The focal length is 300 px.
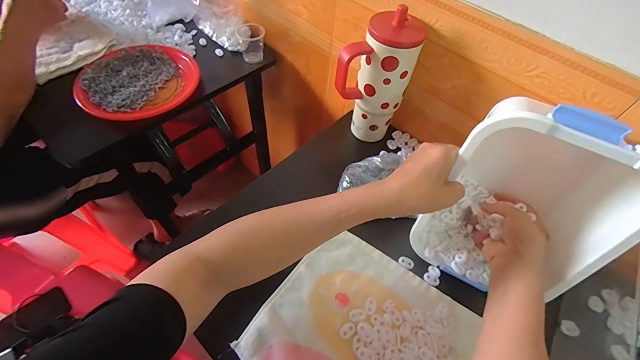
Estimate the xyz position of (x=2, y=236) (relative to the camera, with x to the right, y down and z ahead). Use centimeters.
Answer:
(-77.5, 13.7, 74.4)

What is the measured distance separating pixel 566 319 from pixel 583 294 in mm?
60

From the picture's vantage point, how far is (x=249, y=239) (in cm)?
32.1

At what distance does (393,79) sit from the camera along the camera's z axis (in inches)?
18.69

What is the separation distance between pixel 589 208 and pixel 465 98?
0.753 ft

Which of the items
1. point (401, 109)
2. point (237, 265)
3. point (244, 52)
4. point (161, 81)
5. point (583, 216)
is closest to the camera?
point (237, 265)

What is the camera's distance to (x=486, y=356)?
0.32 meters

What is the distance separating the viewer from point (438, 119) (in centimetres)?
68.2

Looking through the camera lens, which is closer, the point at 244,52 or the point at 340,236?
the point at 340,236

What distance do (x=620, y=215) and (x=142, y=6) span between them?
1129mm

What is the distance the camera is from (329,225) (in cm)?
33.4

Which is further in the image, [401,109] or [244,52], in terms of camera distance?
[244,52]

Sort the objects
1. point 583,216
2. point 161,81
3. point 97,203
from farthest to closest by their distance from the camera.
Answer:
point 97,203, point 161,81, point 583,216

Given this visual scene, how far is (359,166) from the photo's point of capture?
0.51m

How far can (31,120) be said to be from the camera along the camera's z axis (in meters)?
0.61

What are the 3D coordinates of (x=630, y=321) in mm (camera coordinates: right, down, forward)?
(445, 202, 437)

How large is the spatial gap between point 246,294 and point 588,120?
1.479 ft

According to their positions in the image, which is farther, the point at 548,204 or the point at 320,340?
the point at 548,204

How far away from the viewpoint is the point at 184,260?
0.31 m

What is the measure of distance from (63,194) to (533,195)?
1.02 meters

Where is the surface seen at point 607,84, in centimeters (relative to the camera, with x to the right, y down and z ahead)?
(34.1, -11.3, 36.2)

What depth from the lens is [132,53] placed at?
697 mm

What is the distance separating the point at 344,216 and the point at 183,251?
0.17 meters
